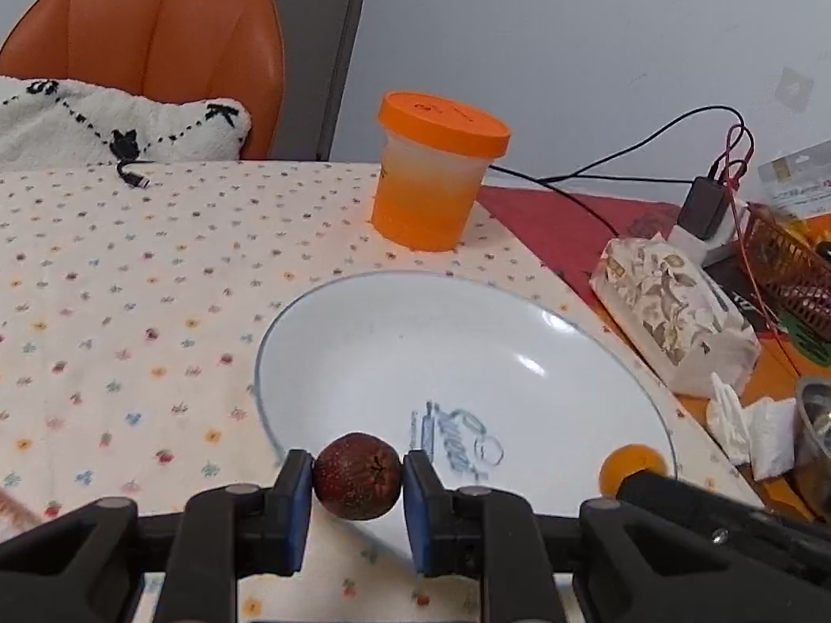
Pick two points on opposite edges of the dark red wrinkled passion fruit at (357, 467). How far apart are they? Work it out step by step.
Physical size ≈ 2.3 cm
Endpoints: (357, 432), (357, 521)
Size in pixels = 521 − 432 = 89 px
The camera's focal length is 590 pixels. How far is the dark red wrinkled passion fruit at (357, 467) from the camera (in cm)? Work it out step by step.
Depth = focal length × physical size / size in pixels = 590 × 2.3 / 89 = 15.2 cm
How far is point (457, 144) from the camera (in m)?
0.398
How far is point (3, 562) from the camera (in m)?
0.071
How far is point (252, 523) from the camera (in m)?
0.101
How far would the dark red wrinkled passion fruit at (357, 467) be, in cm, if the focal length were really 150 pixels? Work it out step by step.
Depth = focal length × physical size / size in pixels = 150 × 2.3 / 89 = 3.9 cm
